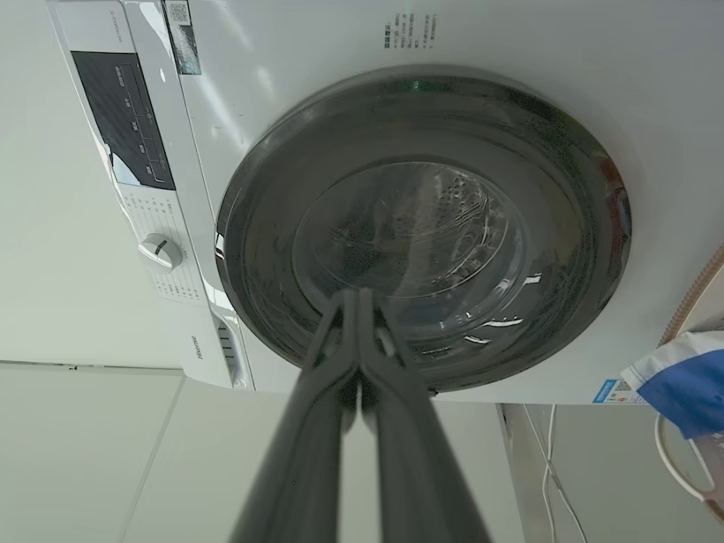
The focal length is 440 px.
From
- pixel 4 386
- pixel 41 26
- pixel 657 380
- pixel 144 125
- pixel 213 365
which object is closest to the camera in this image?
pixel 144 125

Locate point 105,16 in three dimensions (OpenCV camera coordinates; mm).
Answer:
(-243, -242, 403)

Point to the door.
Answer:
(423, 229)

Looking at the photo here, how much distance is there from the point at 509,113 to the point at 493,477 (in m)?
1.297

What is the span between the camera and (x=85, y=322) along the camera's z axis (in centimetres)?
156.7

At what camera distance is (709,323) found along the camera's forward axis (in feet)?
1.752

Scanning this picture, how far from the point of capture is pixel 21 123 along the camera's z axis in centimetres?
108.7

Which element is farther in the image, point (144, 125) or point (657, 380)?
point (657, 380)

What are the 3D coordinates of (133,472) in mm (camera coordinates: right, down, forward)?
(-766, 674, 1417)

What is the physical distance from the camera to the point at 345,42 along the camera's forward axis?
407 mm

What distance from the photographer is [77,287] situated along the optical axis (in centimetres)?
145.4

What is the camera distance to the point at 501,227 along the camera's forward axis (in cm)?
56.4

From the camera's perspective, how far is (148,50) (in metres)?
0.419

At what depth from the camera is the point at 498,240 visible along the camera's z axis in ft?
1.891

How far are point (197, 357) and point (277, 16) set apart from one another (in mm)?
540

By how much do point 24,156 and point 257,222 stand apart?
1.067 metres

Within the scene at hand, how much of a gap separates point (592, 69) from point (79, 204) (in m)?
1.327

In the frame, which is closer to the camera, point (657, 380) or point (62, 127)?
point (657, 380)
